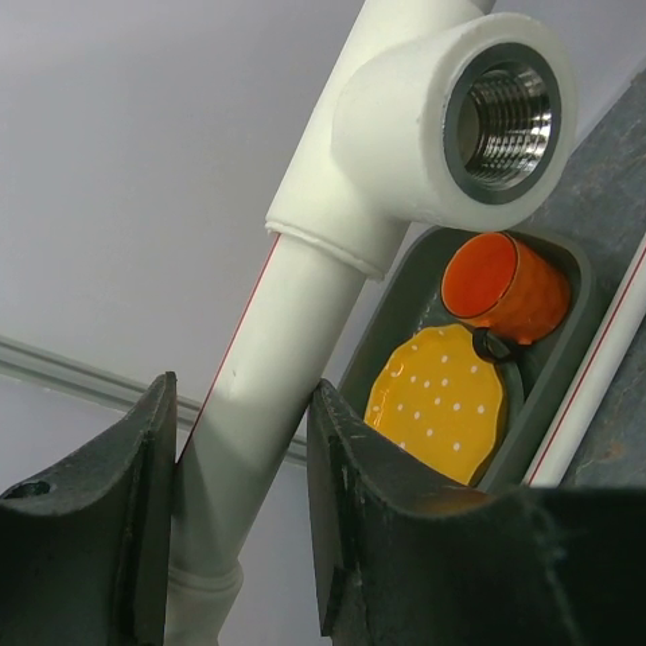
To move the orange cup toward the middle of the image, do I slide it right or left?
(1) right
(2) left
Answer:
2
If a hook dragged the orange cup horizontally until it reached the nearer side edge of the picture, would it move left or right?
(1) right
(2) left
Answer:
1
